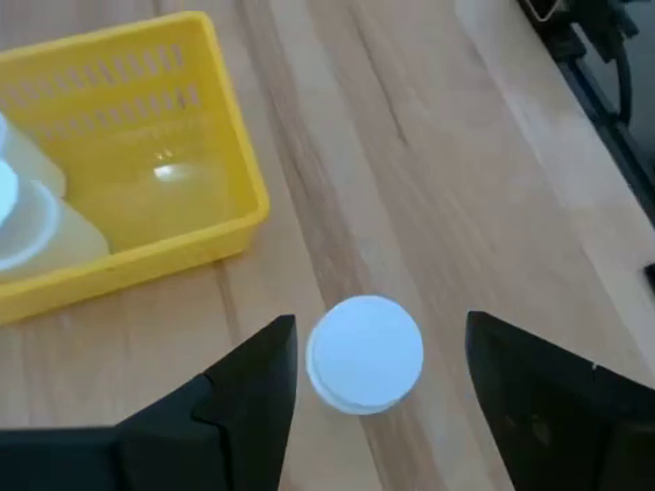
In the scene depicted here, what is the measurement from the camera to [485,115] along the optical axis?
254mm

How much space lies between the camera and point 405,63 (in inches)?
10.50

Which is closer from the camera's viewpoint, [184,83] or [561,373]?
[561,373]

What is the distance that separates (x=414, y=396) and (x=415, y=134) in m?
0.140

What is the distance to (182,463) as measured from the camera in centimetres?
4.7

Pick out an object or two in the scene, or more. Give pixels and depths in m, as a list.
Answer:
- basket [104, 152]: 0.237 m

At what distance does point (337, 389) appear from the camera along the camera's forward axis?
13.1 centimetres

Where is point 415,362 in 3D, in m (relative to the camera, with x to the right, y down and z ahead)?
(0.027, 0.036, 0.136)

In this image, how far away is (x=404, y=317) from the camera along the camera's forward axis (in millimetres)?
139

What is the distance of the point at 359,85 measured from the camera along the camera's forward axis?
0.852ft

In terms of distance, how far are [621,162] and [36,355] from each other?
12.49 inches

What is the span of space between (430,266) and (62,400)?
17.9 centimetres

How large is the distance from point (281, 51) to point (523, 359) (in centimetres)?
24.3

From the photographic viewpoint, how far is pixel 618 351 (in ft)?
0.676

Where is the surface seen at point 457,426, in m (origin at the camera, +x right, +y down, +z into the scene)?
(0.058, 0.080, 0.192)

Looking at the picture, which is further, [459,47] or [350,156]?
[459,47]

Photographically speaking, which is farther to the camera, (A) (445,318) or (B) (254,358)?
(A) (445,318)

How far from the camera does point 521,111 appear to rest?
0.256 m
